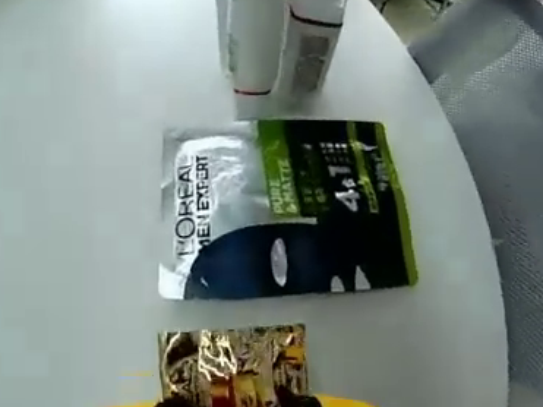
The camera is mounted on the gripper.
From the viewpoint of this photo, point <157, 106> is 21.5 centimeters away.
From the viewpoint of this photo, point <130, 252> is 16.8 centimeters away.
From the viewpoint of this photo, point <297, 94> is 20.4 centimeters away.
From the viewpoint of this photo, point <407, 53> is 28.7 centimeters away.
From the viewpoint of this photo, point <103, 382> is 13.4 centimeters away.
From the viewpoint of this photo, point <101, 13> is 27.6 centimeters away.
